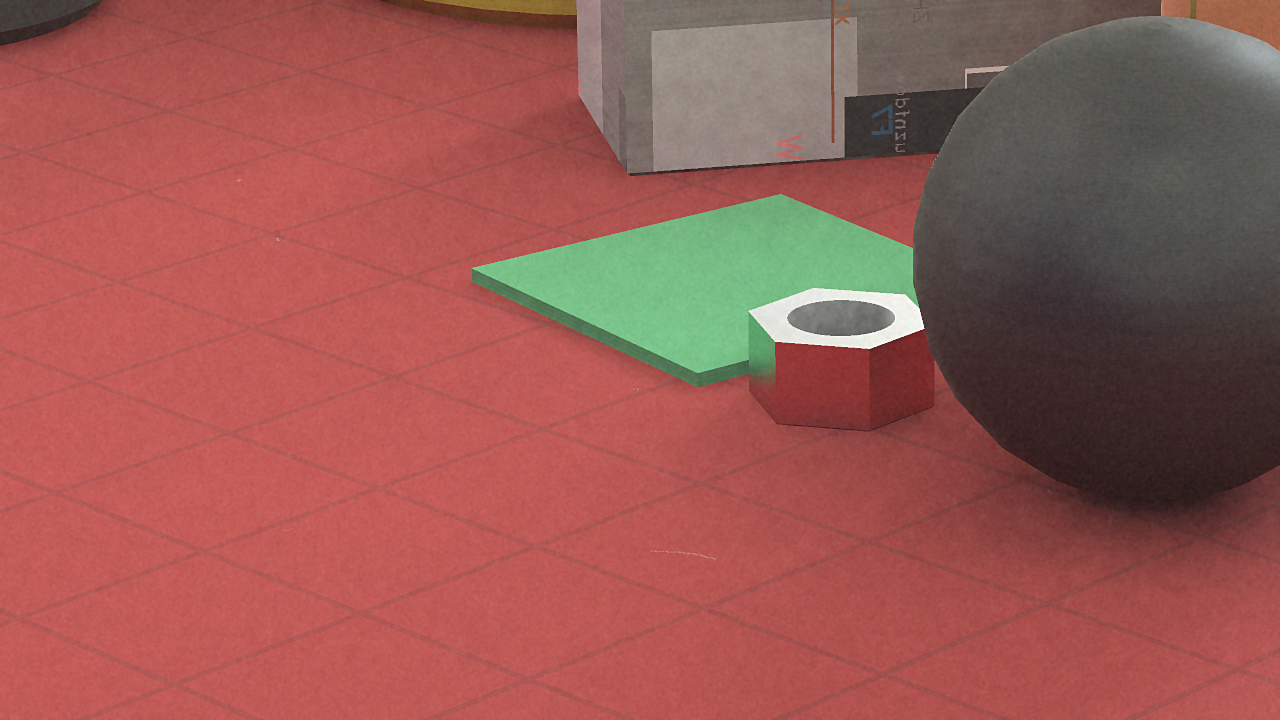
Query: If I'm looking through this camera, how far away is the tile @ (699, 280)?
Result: 84.9 centimetres
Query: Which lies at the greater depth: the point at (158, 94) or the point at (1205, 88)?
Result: The point at (158, 94)
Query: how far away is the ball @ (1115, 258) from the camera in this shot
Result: 71.9 centimetres
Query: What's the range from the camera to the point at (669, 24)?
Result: 90.1 centimetres
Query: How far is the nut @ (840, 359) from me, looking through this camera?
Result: 78.5 centimetres
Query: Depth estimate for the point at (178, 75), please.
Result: 97.2 centimetres
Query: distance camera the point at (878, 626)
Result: 71.6 centimetres
